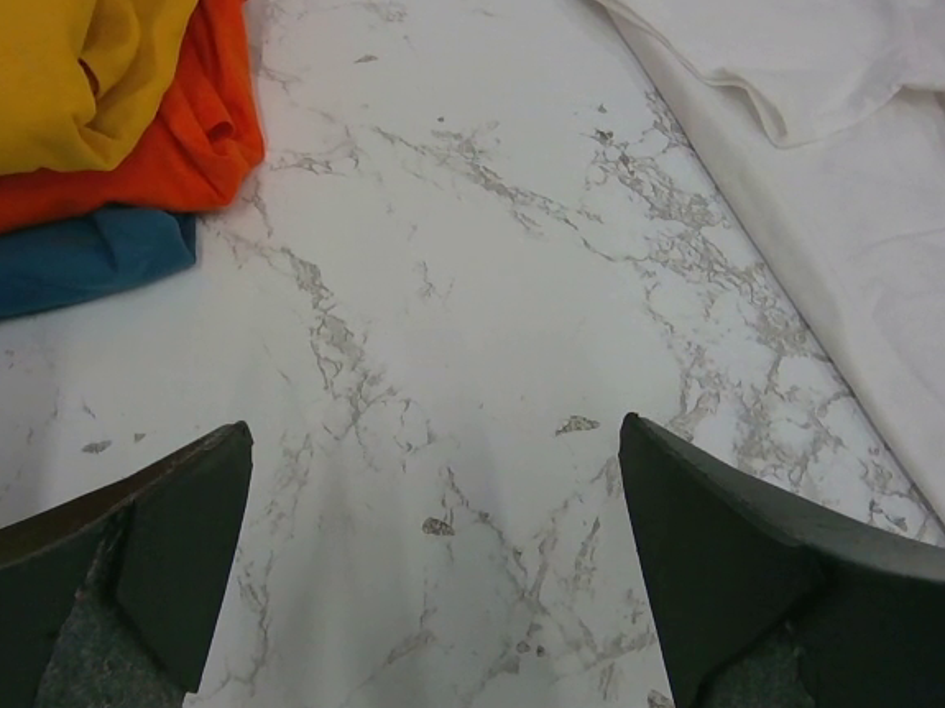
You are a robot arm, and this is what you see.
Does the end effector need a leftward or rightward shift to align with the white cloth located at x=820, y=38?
right
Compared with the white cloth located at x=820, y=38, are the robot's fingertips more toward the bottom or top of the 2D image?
bottom
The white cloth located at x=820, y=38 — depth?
approximately 13.1 inches
